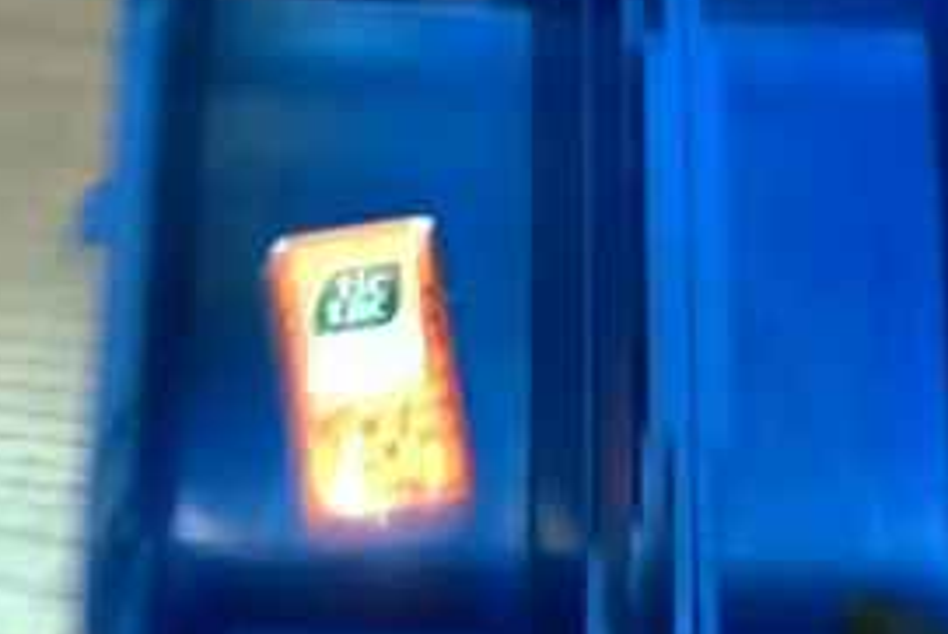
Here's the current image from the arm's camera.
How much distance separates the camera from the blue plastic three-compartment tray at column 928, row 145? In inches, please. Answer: 11.0 inches.
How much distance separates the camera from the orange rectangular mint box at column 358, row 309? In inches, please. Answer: 10.1 inches.
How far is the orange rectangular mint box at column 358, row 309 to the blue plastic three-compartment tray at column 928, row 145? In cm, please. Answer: 14.9 centimeters.
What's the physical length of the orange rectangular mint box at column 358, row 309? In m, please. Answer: 0.065 meters.
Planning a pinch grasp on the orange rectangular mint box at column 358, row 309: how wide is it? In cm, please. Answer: 3.8 centimeters.
